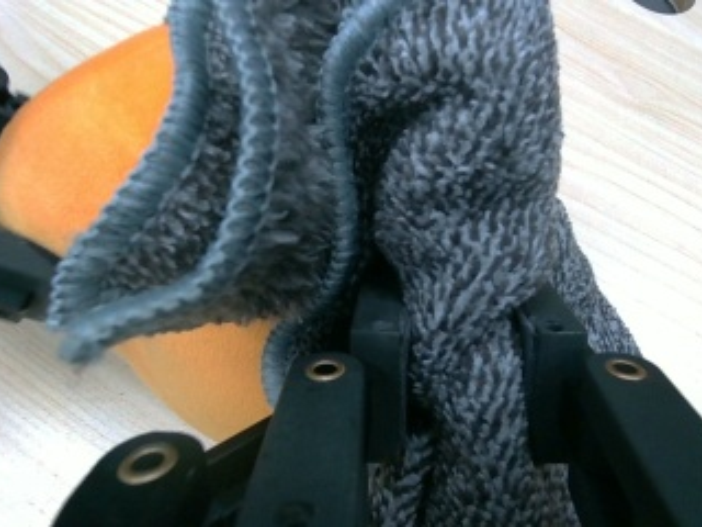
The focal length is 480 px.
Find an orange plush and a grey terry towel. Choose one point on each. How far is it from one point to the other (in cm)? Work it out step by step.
Orange plush: at (77, 137), depth: about 8.5 cm
Grey terry towel: at (358, 135), depth: about 7.9 cm
Offset in the image plane: about 5.1 cm
Depth offset = 8.5 - 7.9 = 0.6 cm
Straight-line distance = sqrt(offset in the image plane^2 + depth offset^2) = sqrt(5.1^2 + 0.6^2) = 5.1 cm
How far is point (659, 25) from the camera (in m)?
0.284
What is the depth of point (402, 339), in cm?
7.4
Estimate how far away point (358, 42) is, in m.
0.073
